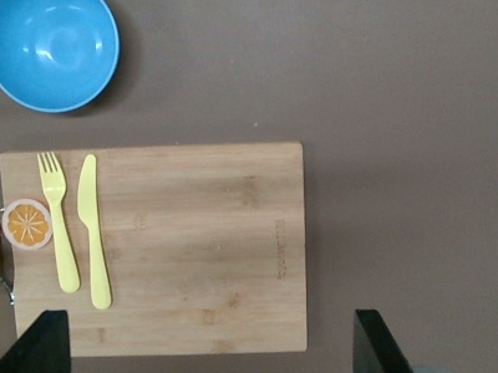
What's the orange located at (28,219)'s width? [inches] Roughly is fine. 2
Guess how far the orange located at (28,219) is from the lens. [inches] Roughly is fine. 21
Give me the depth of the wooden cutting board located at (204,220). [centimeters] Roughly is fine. 53
